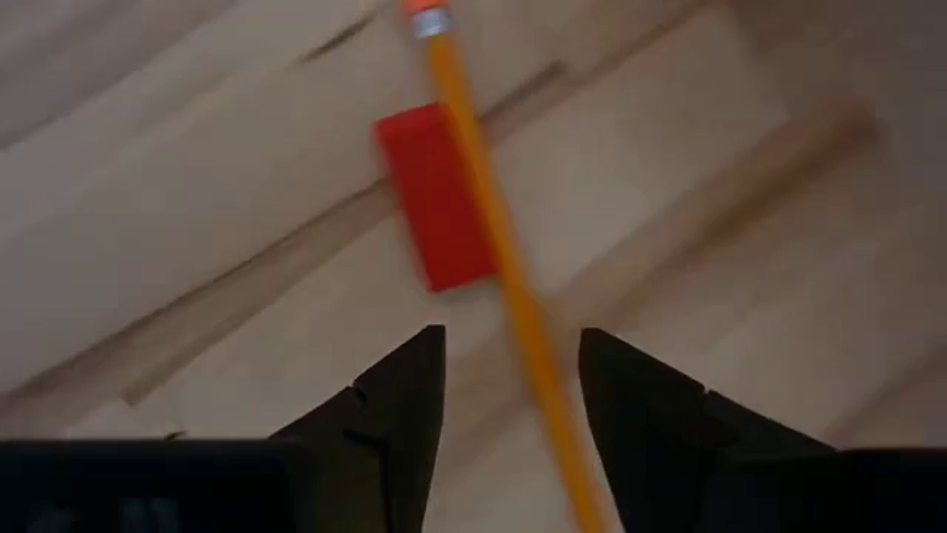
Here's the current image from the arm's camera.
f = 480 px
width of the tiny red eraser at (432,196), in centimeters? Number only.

1.8

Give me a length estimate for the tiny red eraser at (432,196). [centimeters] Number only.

5.0

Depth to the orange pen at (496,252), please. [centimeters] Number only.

13.4

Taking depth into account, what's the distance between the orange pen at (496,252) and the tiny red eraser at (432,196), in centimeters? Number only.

2.3

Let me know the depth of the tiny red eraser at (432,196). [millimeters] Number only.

132

